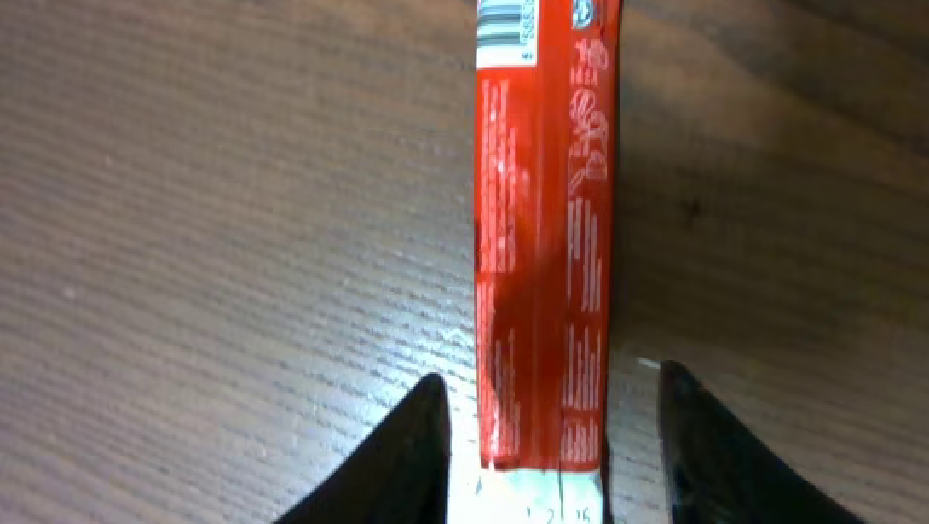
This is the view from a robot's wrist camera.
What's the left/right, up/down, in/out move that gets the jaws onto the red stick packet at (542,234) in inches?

0.0 right, 0.8 up and 1.2 forward

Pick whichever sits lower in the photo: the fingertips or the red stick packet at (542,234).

the fingertips

